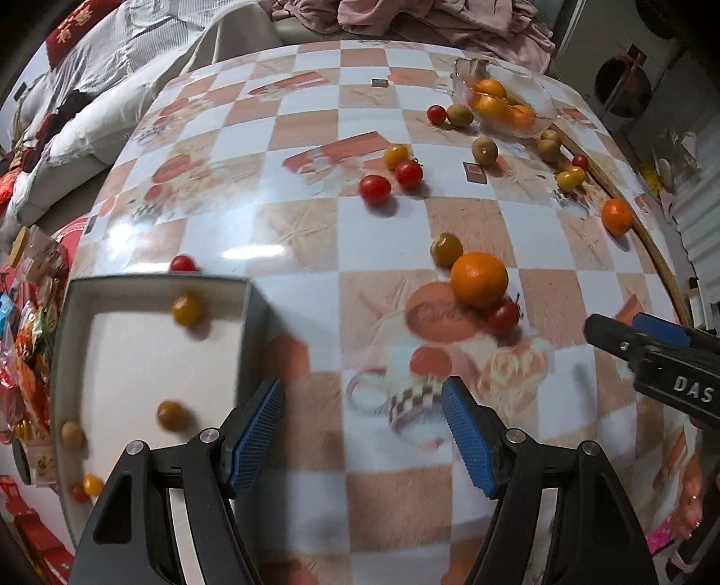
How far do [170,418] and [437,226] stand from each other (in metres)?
0.22

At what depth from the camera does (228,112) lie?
242mm

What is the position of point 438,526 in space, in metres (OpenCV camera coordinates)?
(0.049, 0.140, 0.132)

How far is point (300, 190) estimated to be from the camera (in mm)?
201

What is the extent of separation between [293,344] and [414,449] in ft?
0.32

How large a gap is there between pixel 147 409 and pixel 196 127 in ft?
1.01

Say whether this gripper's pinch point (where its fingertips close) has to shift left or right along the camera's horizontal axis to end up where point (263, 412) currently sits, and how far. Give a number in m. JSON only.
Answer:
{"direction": "left", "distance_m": 0.036}

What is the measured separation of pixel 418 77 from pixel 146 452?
16.73 inches

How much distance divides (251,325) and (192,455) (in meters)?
0.09

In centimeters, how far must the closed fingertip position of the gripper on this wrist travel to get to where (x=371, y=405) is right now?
3.6

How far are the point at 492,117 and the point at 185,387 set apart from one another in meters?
0.35

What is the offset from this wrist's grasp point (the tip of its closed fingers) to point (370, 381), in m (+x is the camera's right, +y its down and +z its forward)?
(0.005, 0.010, 0.031)

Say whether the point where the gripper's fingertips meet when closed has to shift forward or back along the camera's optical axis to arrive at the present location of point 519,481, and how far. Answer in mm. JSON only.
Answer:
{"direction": "back", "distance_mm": 77}

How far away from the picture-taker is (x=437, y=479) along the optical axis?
14.3cm

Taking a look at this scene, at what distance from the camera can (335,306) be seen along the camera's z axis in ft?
0.57

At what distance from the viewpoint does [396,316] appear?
173 mm

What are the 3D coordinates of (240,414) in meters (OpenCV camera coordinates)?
(-0.043, 0.038, 0.086)

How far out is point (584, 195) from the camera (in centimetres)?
21.2

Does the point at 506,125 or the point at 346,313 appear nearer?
the point at 346,313

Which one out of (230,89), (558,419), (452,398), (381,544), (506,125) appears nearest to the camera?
(452,398)

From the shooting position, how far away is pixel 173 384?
0.502 ft

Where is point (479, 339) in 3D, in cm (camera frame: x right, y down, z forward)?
(7.5, 2.1, 16.8)

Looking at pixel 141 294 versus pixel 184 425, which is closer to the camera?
pixel 184 425

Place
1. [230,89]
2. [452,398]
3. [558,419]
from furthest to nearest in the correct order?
[230,89] > [558,419] > [452,398]

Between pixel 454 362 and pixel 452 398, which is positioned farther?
pixel 454 362

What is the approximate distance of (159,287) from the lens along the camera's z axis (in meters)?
0.16

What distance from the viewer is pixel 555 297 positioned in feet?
0.58
